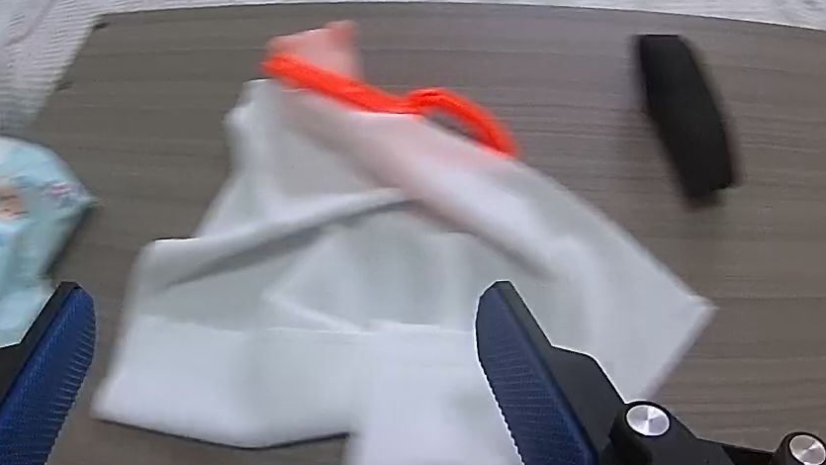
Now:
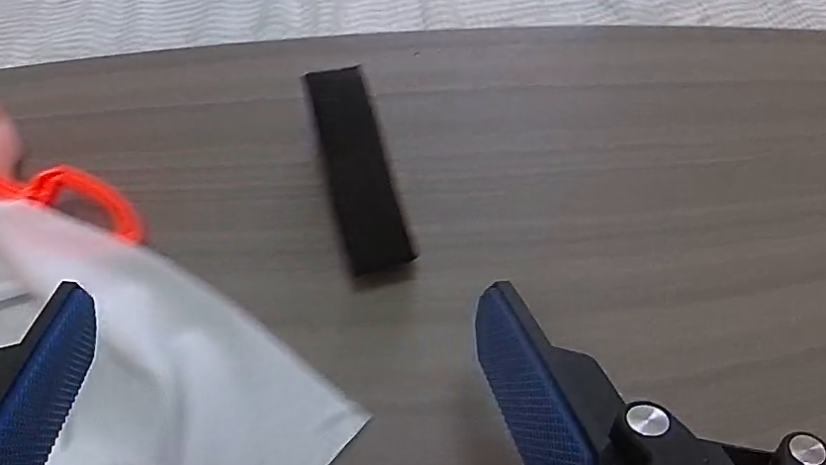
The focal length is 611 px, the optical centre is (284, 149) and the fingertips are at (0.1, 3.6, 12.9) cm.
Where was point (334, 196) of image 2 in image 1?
[664, 136]
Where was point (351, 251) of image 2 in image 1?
[684, 180]
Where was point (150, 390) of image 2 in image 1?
[546, 284]
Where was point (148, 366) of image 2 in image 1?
[543, 263]
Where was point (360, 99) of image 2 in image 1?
[690, 60]
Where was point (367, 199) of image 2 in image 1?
[709, 136]
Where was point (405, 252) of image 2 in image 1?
[726, 182]
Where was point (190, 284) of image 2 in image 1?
[564, 197]
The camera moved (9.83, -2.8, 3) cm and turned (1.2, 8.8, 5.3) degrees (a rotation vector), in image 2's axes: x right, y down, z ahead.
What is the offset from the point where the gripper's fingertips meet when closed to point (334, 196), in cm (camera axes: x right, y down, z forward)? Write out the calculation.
Same point in image 1: (664, 136)
Lens distortion: too large to triangulate
Depth by eye ≈ 17.3 cm
Right of the camera = (x - centre x) × depth / focal length = (334 - 284) × 17.3 / 611 = 1.4 cm
Down from the camera = (y - centre y) × depth / focal length = (196 - 149) × 17.3 / 611 = 1.3 cm
Offset = (right, down, depth) - fingertips = (1.4, 1.3, 17.3) - (0.1, 3.6, 12.9) = (1.3, -2.3, 4.4) cm
Between the fingers? no
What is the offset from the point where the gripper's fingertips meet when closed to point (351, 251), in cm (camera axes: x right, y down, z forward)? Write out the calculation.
Same point in image 1: (684, 180)
Lens distortion: too large to triangulate
Depth by eye ≈ 17.0 cm
Right of the camera = (x - centre x) × depth / focal length = (351 - 284) × 17.0 / 611 = 1.9 cm
Down from the camera = (y - centre y) × depth / focal length = (251 - 149) × 17.0 / 611 = 2.8 cm
Offset = (right, down, depth) - fingertips = (1.9, 2.8, 17.0) - (0.1, 3.6, 12.9) = (1.8, -0.8, 4.1) cm
Between the fingers? no
